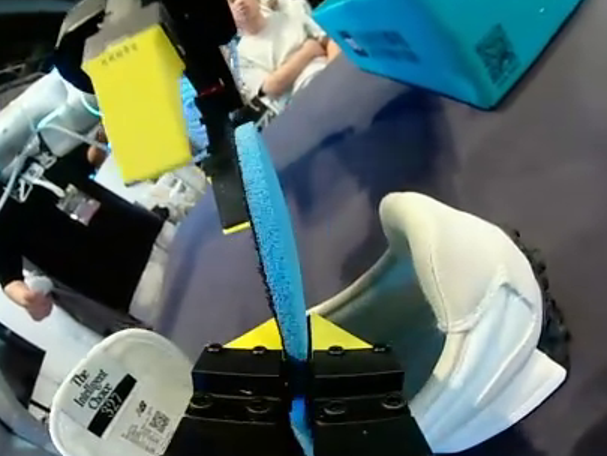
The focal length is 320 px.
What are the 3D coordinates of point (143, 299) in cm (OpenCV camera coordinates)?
(-47.5, 22.2, 84.2)

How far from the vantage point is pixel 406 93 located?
0.366 m

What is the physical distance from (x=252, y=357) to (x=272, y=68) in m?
1.465

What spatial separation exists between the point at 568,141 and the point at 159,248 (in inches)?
38.75

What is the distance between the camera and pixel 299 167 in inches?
19.08

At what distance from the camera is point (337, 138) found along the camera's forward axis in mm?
441

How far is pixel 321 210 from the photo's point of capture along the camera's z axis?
1.202 ft

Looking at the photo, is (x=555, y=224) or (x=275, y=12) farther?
(x=275, y=12)

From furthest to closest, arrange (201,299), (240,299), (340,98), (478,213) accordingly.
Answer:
(340,98) > (201,299) > (240,299) > (478,213)

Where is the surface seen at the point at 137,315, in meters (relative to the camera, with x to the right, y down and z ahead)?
(-0.510, 0.282, 0.856)

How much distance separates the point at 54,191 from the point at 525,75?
1.049 meters

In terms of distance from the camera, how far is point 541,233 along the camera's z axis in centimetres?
15.6

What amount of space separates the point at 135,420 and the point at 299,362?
8.3cm

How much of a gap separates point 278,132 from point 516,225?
23.15 inches

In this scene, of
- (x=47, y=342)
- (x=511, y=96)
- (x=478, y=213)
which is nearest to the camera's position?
(x=478, y=213)

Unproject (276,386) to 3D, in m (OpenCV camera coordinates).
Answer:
(-0.007, 0.043, 0.077)

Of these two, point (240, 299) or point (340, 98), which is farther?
point (340, 98)

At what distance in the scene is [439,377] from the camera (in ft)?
0.263

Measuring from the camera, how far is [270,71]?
1332 millimetres

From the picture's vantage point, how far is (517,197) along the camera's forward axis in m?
0.182

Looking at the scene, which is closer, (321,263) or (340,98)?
(321,263)

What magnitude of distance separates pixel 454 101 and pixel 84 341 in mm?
3284

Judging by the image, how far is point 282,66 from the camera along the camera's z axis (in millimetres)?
1295
